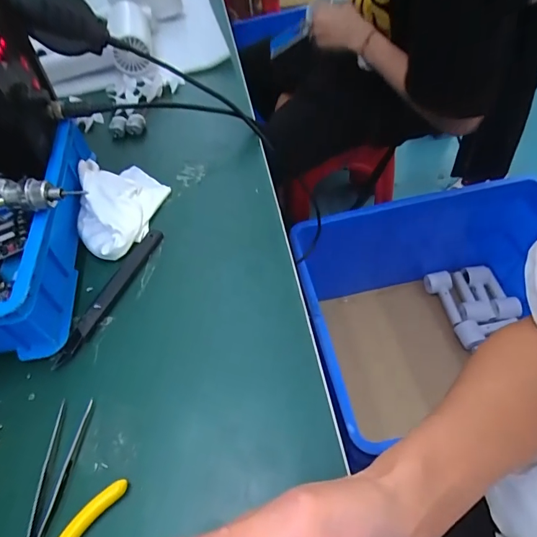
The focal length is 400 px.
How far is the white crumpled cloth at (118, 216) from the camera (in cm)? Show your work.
Edges: (94, 161), (95, 256)
Real size across the line of sight ≈ 9.5 cm
Size in pixels = √((95 − 94)² + (256 − 161)²) = 95 px
Depth = focal length × real size / size in pixels = 400 × 9.5 / 95 = 40.0 cm
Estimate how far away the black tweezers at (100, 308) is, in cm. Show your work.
Edges: (158, 231), (54, 369)
Real size across the line of sight ≈ 14.8 cm
Size in pixels = √((158 − 54)² + (369 − 231)²) = 173 px
Depth = focal length × real size / size in pixels = 400 × 14.8 / 173 = 34.2 cm
